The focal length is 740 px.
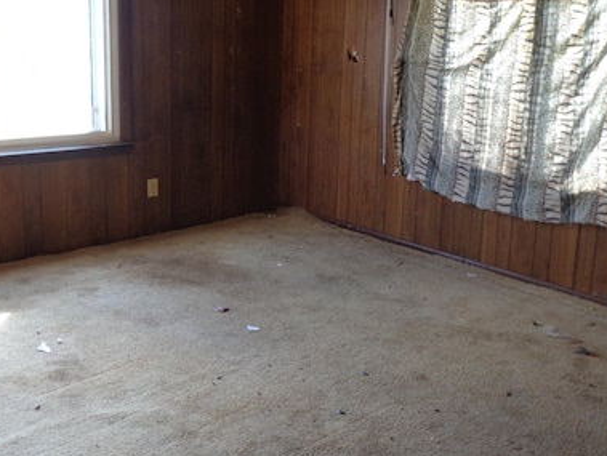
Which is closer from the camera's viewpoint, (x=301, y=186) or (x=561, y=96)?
(x=561, y=96)

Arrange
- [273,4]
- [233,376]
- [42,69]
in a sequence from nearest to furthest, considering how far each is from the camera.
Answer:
[233,376] → [42,69] → [273,4]

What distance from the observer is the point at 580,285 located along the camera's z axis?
382cm

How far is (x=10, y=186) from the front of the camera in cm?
417

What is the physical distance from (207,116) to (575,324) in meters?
2.72

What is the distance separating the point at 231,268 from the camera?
4270mm

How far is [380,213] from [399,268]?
1.97 ft

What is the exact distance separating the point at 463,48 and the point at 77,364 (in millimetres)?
2591

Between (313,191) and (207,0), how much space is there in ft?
4.82

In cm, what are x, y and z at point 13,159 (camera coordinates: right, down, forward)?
(-156, -38, 413)

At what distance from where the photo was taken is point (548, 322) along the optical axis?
3551mm

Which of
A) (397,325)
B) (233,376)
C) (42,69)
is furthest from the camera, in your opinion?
(42,69)

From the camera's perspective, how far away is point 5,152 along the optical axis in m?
4.12

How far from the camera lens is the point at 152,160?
15.6 ft

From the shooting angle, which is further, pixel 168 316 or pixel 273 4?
pixel 273 4

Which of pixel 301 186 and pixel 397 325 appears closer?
pixel 397 325

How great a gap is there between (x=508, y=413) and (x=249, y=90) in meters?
3.16

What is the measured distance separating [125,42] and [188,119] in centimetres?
65

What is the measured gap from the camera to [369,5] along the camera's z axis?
460 centimetres

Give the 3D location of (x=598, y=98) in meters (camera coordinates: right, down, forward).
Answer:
(1.46, -0.64, 3.53)

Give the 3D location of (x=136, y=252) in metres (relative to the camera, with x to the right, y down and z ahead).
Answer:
(-0.98, 0.14, 4.52)

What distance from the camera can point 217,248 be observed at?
4.61 metres

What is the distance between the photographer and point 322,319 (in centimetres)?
356
